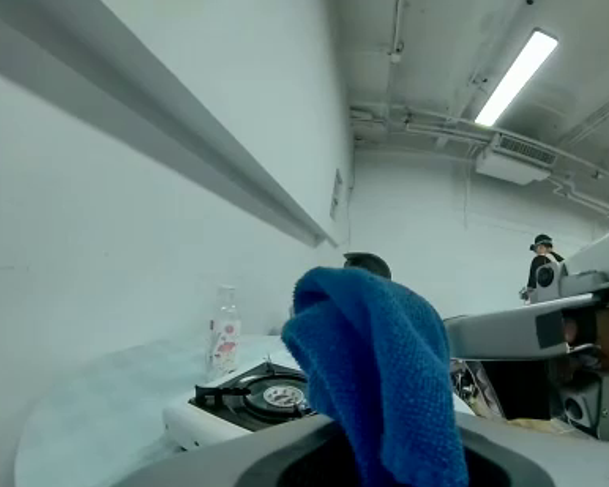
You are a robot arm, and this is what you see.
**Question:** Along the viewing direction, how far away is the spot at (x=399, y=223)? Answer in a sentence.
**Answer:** From where the picture was taken, the spot at (x=399, y=223) is about 317.5 cm away.

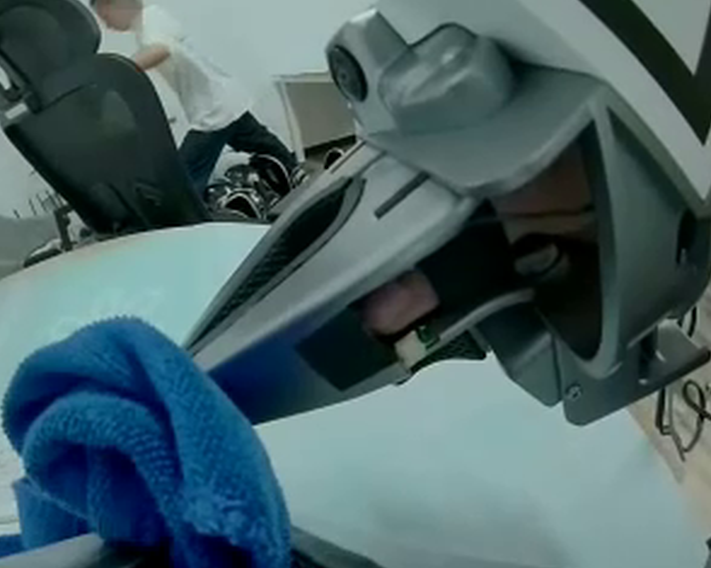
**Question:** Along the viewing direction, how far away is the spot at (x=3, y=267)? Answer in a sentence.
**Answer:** From where the picture was taken, the spot at (x=3, y=267) is about 72.6 cm away.

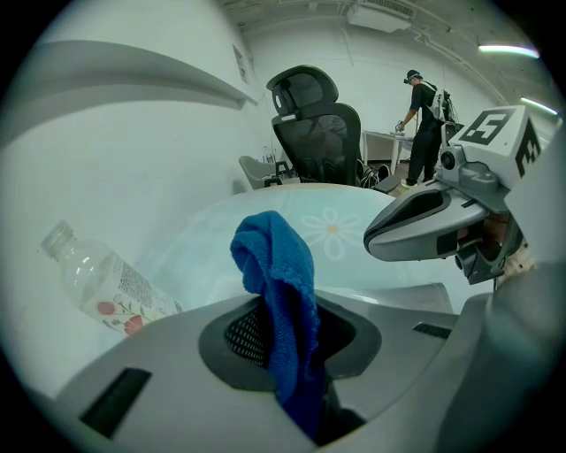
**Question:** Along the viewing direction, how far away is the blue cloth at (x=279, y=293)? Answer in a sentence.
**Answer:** From where the picture was taken, the blue cloth at (x=279, y=293) is about 7.9 cm away.

